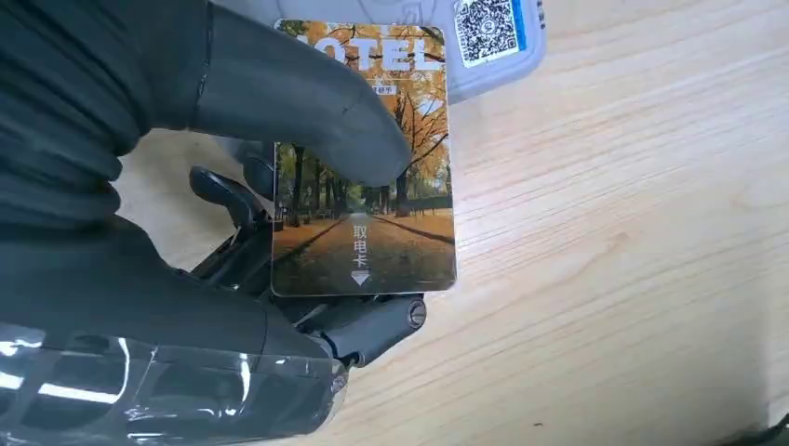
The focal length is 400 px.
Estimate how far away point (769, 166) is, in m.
0.236
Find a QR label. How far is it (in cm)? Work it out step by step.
Location: (486, 23)
Edge pixels: (457, 34), (518, 32)
Apparent size = sqrt((518 - 457)**2 + (34 - 32)**2) = 61 px
Real size ~ 2.3 cm
Distance = focal length * real size / apparent size = 400 * 2.3 / 61 = 15.1 cm
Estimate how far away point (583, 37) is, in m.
0.180
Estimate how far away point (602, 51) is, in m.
0.185
